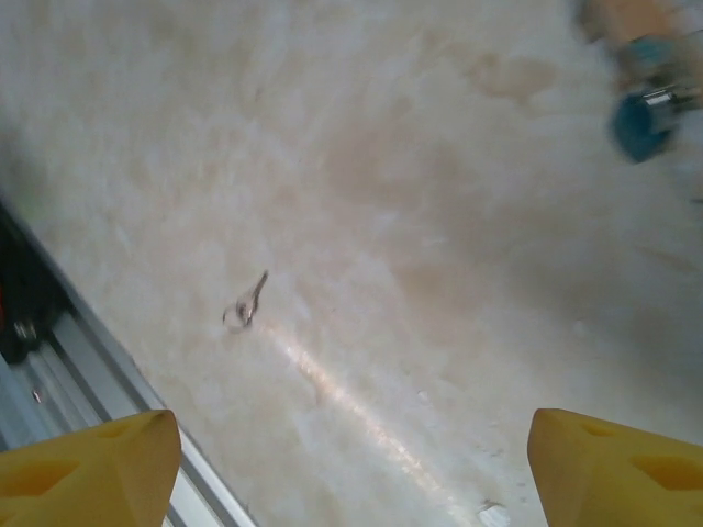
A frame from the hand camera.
Benchmarked against the small blue-teal padlock at pixel x=643, y=109, is the grey metal rail at pixel x=66, y=372 farther or closer from the viewer's standpoint?
[a] farther
[b] closer
-> a
Direction in the image for moving the small blue-teal padlock at pixel x=643, y=109 to the grey metal rail at pixel x=66, y=372? Pick up or down.
[a] up
[b] down
-> b
To reach the small blue-teal padlock at pixel x=643, y=109, does the grey metal rail at pixel x=66, y=372 need to go left or right, judging by the image?
[a] right
[b] left
-> a
